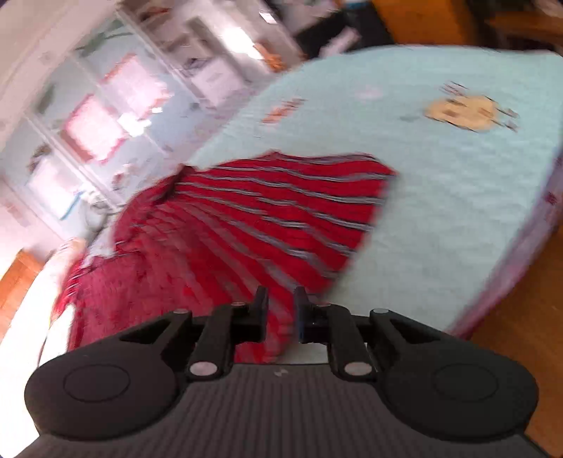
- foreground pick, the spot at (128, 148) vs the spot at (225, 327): The spot at (225, 327).
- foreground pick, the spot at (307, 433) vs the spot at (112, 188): The spot at (307, 433).
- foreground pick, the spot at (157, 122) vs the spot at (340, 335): The spot at (340, 335).
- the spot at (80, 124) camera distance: 1.72 m.
